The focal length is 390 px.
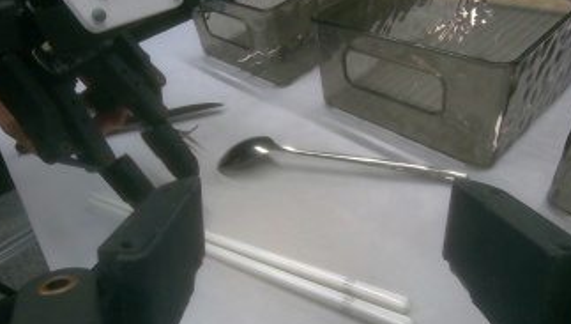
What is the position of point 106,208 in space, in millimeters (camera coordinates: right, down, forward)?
(-134, 35, 288)

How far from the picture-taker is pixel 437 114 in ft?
0.82

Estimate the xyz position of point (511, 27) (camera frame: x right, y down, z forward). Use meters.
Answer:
(0.226, -0.134, 0.384)

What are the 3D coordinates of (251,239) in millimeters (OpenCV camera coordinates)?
(-21, 49, 242)

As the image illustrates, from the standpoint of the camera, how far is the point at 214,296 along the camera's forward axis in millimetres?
215

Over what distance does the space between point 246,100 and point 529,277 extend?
0.33 metres

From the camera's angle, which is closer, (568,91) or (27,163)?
(568,91)

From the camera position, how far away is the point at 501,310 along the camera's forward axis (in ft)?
0.26

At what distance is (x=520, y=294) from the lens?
0.235 ft

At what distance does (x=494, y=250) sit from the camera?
0.08 m

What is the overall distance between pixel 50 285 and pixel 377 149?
24.7 centimetres

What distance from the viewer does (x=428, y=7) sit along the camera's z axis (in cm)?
39.3

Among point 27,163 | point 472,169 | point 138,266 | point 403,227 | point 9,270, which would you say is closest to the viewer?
point 138,266

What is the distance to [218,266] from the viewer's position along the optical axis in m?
0.23

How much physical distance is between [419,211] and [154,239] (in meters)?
0.20

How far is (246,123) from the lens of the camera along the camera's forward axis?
1.123 feet

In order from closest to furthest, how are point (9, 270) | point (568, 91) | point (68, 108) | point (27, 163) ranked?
point (68, 108) < point (568, 91) < point (27, 163) < point (9, 270)

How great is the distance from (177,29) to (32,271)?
1.02 metres

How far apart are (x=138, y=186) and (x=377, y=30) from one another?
249 mm

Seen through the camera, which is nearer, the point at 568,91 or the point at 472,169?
the point at 472,169

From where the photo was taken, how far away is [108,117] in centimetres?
26.1

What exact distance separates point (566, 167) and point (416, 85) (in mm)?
100

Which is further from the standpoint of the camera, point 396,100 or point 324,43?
point 324,43
